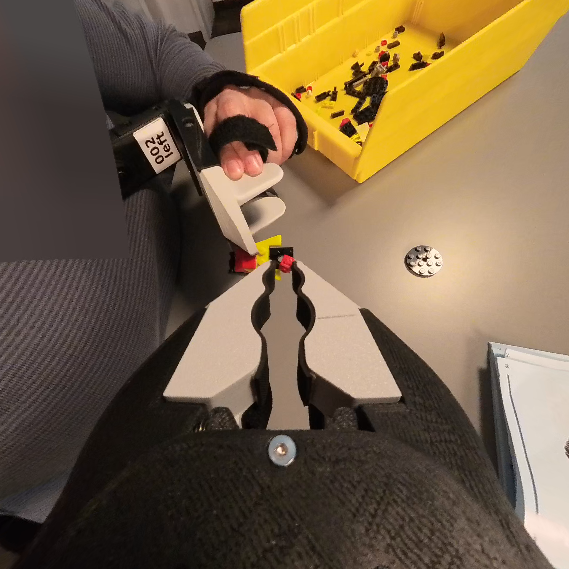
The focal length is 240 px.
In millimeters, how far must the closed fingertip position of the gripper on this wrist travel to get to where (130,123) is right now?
189

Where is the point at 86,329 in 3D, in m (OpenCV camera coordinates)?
(-0.138, 0.031, 0.166)

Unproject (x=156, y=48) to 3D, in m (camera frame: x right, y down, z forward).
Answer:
(-0.150, -0.278, 0.280)

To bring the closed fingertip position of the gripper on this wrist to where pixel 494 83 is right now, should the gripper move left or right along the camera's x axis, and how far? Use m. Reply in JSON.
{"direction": "right", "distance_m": 0.248}

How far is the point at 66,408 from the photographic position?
0.543 ft

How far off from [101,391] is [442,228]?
33.8 cm

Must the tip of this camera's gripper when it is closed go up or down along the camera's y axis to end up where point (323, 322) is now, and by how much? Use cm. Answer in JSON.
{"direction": "down", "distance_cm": 2.8}

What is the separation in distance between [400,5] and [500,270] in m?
0.405

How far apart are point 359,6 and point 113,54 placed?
0.308 meters

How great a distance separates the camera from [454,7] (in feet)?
1.040

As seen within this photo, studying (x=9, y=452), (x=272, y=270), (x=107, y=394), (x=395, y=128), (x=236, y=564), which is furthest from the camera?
(x=395, y=128)

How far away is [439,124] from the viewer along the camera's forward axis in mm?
277

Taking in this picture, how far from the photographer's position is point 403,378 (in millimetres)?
69

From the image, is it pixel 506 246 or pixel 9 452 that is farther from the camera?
pixel 506 246

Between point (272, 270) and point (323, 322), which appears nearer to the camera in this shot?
point (323, 322)

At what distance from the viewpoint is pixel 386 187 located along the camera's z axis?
270mm

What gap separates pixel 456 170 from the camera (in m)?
0.264

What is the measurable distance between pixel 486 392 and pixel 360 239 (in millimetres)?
168

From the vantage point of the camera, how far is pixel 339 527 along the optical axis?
0.132 ft

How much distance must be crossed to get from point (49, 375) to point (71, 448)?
8.0 centimetres

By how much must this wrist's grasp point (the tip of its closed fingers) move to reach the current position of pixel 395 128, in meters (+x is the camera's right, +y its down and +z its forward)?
(0.104, -0.132, 0.069)

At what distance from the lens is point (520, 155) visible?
25.9 centimetres

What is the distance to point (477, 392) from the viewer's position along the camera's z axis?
19.0 cm

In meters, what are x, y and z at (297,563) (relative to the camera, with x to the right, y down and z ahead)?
(0.002, 0.043, 0.037)

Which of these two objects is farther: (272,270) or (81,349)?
(81,349)

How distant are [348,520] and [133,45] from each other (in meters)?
0.415

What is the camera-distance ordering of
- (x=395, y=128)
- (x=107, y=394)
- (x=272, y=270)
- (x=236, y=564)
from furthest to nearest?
(x=395, y=128)
(x=107, y=394)
(x=272, y=270)
(x=236, y=564)
